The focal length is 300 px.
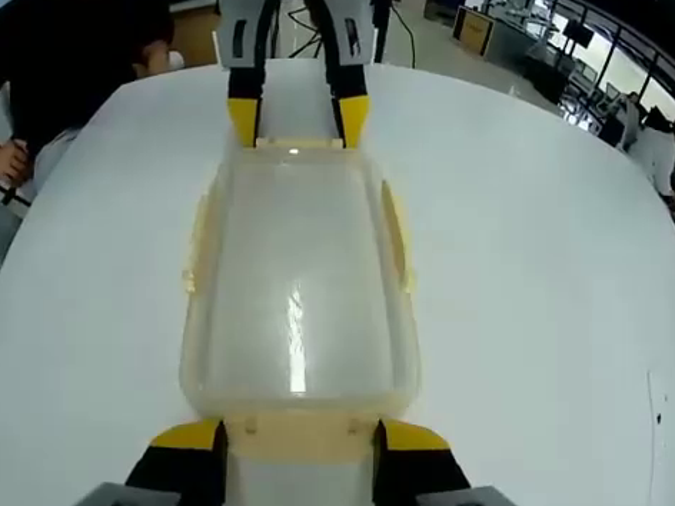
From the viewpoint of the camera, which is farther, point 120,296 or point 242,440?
point 120,296

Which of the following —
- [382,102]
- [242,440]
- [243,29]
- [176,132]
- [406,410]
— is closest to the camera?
[242,440]

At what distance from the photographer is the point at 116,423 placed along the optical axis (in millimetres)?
98

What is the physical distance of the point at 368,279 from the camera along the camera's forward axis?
0.151m

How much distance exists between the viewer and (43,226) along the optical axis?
0.514 feet

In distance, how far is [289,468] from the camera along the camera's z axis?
99mm

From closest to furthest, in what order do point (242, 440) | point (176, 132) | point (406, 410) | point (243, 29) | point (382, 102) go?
point (242, 440) < point (406, 410) < point (243, 29) < point (176, 132) < point (382, 102)

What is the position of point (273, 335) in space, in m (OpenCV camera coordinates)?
(-0.028, 0.037, 0.129)

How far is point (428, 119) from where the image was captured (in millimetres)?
283

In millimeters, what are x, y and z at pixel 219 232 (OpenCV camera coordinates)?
(-65, -12, 158)

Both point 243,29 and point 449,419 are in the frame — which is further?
point 243,29

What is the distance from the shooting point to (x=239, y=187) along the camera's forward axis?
0.594ft

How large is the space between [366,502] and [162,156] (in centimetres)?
27.1

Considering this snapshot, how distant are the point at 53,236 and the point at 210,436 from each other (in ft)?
0.669

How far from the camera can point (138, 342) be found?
4.89 inches

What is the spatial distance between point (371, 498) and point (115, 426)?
4.95 inches

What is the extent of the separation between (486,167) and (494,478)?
0.794 feet

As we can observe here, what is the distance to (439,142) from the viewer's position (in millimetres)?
257

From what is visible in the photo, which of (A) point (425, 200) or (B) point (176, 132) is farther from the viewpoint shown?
(B) point (176, 132)

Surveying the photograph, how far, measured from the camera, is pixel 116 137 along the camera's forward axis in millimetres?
226

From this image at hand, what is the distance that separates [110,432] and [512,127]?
1.565ft

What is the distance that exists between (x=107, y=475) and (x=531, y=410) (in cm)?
22.5

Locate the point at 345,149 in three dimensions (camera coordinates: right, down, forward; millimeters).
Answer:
(7, -74, 207)
